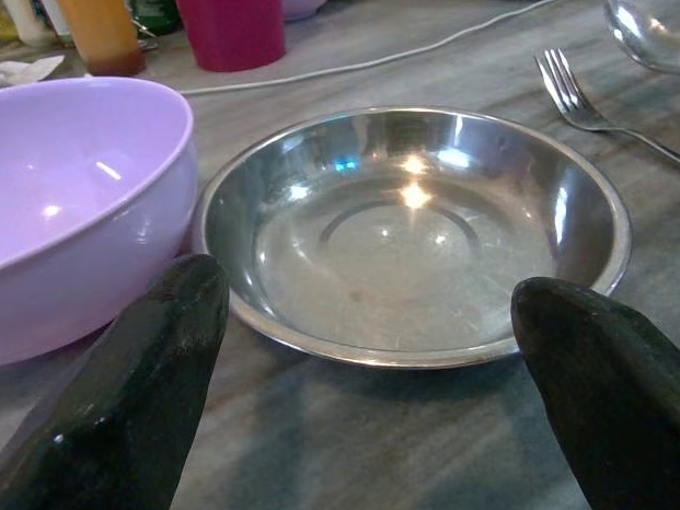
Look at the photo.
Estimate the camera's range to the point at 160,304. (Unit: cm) About 7.3 cm
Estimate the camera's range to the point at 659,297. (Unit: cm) About 16.7 cm
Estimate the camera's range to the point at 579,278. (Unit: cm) About 14.9 cm
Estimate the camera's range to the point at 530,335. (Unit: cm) About 9.2 cm
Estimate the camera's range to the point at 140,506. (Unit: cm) About 6.2 cm
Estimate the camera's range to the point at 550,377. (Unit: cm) About 8.4 cm
